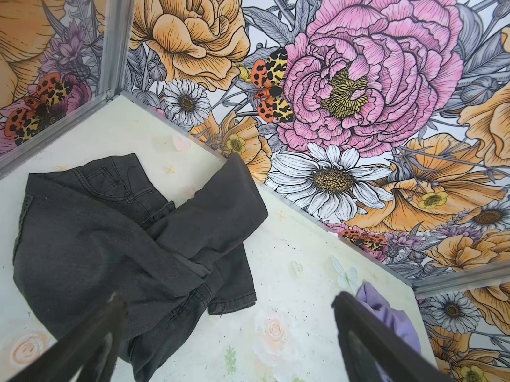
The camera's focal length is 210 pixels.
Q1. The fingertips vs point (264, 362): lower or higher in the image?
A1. Higher.

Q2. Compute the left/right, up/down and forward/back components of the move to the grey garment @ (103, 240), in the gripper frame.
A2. 17.2 cm left, 11.0 cm down and 17.2 cm forward.

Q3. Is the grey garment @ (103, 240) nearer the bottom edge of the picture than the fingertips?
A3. No.

